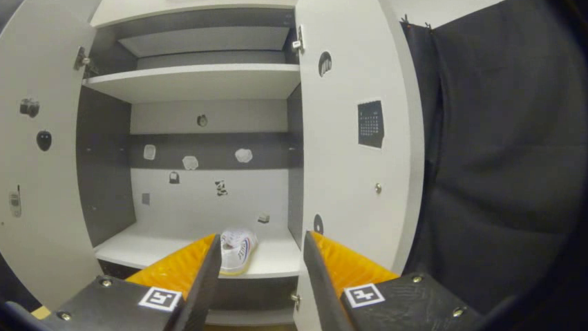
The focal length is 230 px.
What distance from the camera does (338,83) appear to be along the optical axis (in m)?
0.218

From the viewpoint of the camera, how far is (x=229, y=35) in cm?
47.3

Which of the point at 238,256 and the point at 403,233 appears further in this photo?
the point at 238,256

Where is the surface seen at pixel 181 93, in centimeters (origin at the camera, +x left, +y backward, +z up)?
(29.7, -50.5, 21.5)

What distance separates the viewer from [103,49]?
0.315 meters

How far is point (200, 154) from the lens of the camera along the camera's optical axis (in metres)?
0.616

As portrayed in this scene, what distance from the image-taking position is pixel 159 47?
0.471 metres

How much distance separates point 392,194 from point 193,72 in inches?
16.03

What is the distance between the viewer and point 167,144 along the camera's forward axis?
591 millimetres

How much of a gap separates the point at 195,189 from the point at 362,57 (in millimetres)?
609

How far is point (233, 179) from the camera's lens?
641mm

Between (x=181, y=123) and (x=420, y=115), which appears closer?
(x=420, y=115)

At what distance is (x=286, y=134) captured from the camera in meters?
0.663

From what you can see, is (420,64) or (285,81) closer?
(285,81)

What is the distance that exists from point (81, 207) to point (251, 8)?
24.24 inches

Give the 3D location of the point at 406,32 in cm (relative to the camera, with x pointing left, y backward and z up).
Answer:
(-60.9, -82.5, 72.2)

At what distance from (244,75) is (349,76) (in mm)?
291

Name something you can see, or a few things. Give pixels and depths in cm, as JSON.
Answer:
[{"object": "shoe cabinet", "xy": [193, 83], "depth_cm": 43.0}, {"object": "lowest shelf", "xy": [141, 246], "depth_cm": 43.0}]
